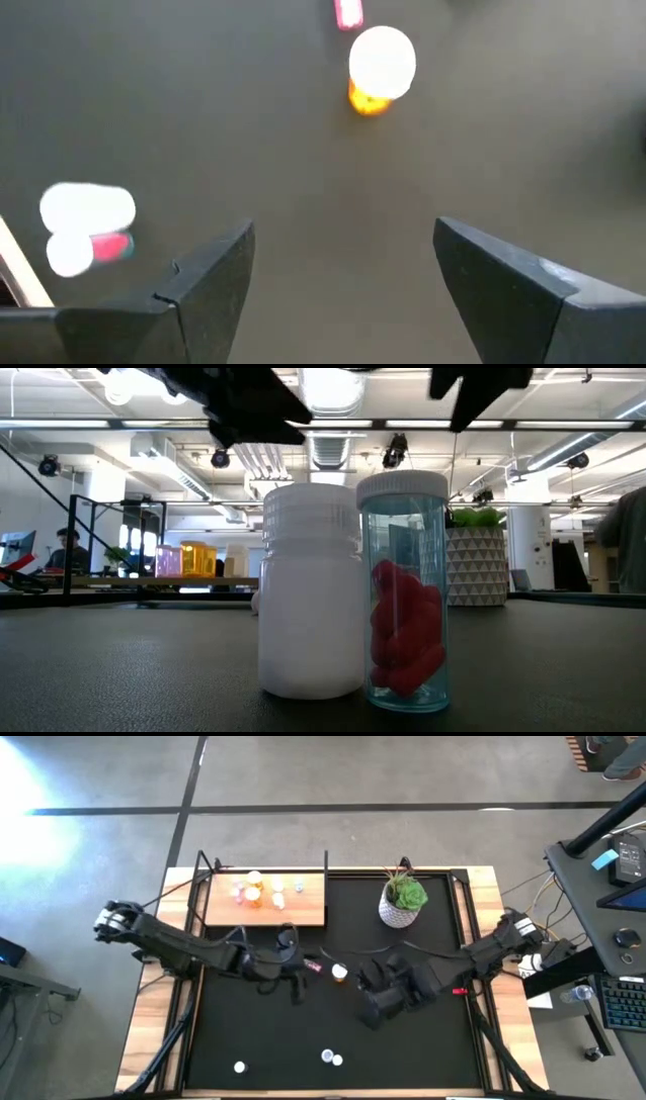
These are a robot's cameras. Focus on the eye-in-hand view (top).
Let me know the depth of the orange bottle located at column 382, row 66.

roughly 0.222m

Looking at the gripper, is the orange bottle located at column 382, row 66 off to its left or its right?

right

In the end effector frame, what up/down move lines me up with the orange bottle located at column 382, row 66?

up 0.050m

